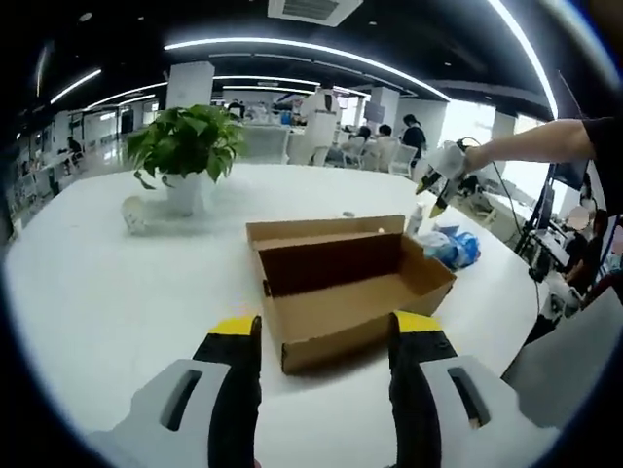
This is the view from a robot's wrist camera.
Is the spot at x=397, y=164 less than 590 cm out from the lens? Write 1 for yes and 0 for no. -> 1
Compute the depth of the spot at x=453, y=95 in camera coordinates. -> Approximately 411.5 cm.
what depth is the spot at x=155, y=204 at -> Approximately 51.3 cm.
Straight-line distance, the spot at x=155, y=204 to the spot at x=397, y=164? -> Approximately 326.9 cm.
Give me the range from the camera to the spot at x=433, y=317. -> Approximately 31.8 cm.
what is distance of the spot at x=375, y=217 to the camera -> Approximately 49.2 cm.
